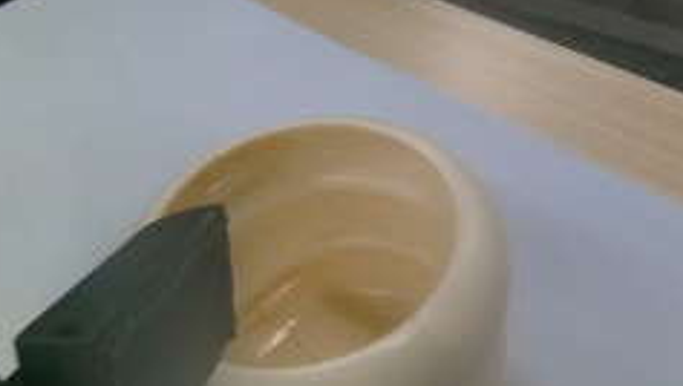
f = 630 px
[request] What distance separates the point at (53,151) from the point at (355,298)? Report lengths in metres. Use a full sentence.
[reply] In the real scene, the point at (53,151) and the point at (355,298) are separated by 0.206 m, point to point.
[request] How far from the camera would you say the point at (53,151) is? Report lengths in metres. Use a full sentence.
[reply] The estimated depth of the point at (53,151) from the camera is 0.354 m.
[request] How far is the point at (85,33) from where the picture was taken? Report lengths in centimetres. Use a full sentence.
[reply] The distance between the lens and the point at (85,33) is 43.5 cm.
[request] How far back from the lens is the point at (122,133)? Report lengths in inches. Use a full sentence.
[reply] The camera sees the point at (122,133) at a depth of 14.0 in.
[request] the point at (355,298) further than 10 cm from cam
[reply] Yes
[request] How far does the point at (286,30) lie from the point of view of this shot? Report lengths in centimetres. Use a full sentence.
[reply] The distance from the camera to the point at (286,30) is 40.3 cm.
